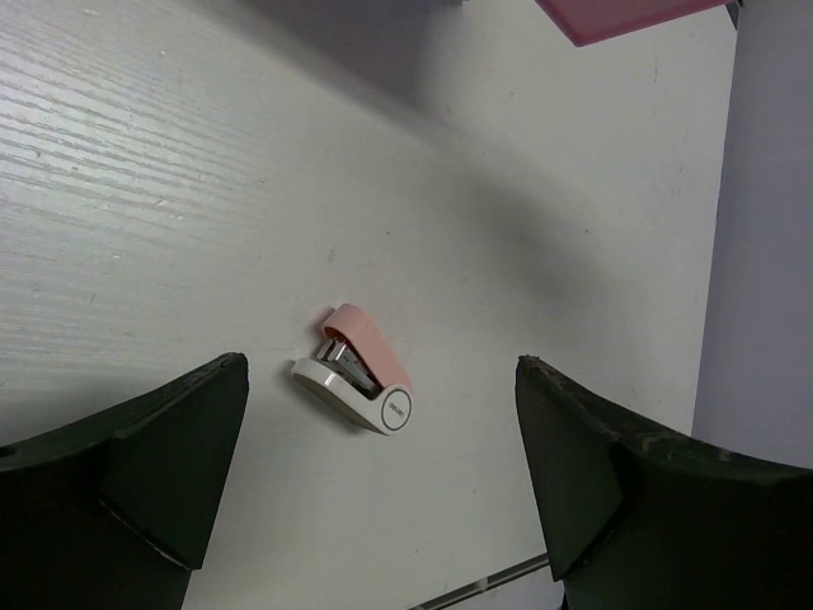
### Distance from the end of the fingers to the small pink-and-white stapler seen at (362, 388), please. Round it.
Around 9 cm.

